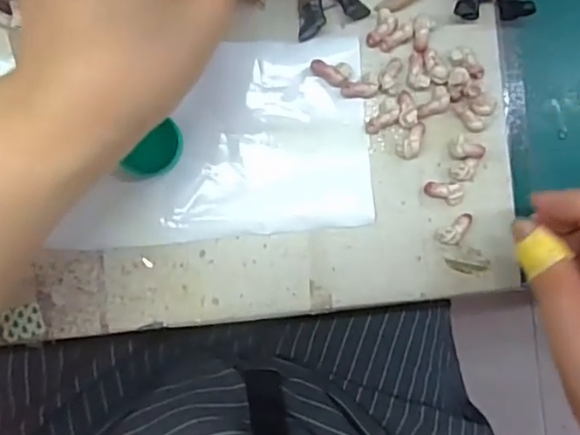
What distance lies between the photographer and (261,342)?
19.16 inches

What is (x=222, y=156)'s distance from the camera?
293 millimetres

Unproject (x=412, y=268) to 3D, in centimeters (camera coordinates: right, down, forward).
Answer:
(6.4, 2.6, 29.7)

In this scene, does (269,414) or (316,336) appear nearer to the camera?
(269,414)

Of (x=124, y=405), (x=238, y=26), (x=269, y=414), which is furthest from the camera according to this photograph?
(x=124, y=405)

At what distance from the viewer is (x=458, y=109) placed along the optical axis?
0.944ft

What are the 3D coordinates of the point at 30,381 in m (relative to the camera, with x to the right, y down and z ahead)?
(-0.182, 0.114, 0.441)

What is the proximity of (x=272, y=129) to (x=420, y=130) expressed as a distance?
76 mm

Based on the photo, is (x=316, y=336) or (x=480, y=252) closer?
(x=480, y=252)

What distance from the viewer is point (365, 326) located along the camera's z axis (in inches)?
17.83

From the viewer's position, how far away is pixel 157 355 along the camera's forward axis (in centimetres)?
47.3

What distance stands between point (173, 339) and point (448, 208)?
0.879 ft

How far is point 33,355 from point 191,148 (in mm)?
245

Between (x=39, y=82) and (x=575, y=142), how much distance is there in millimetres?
257

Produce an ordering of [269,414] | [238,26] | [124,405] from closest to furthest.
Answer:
[238,26]
[269,414]
[124,405]

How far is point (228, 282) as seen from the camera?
29.7 cm

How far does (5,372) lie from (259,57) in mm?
310

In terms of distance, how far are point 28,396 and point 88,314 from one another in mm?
180

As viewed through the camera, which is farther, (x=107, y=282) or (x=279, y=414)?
(x=279, y=414)

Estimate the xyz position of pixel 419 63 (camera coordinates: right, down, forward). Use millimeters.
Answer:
(67, -80, 288)

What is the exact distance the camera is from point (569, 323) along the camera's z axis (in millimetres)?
235

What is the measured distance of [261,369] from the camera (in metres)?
0.438

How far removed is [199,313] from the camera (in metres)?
0.298
